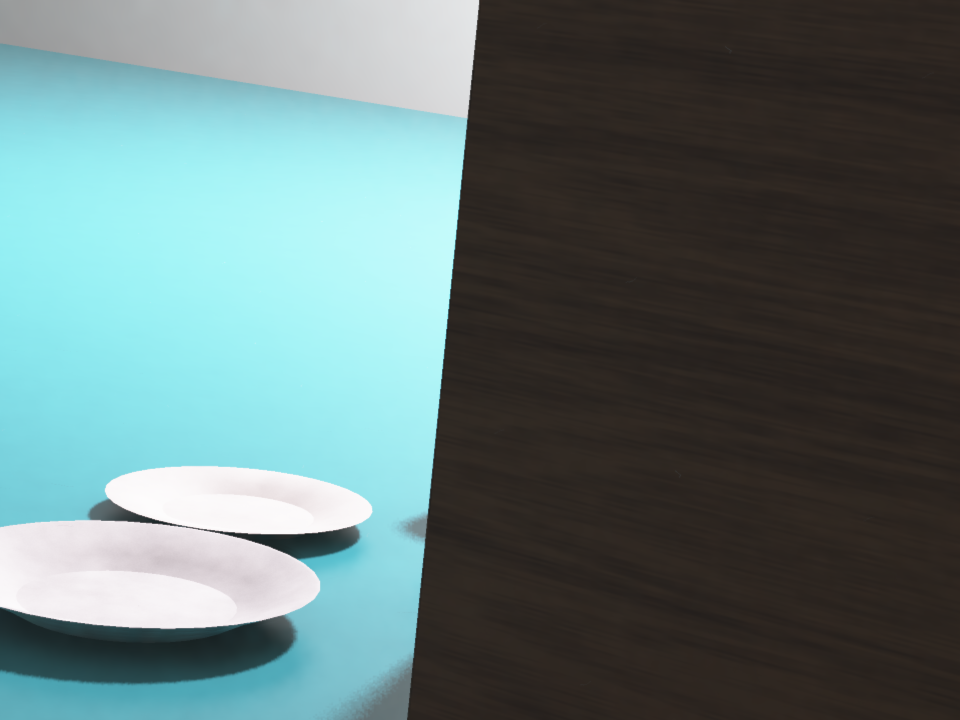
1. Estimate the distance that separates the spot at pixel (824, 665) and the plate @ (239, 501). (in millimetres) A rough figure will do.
Estimated: 774 mm.
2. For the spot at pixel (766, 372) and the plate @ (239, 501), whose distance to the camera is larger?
I think the plate @ (239, 501).
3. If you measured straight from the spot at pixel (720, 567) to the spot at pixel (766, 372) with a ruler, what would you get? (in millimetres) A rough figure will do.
It's about 94 mm.
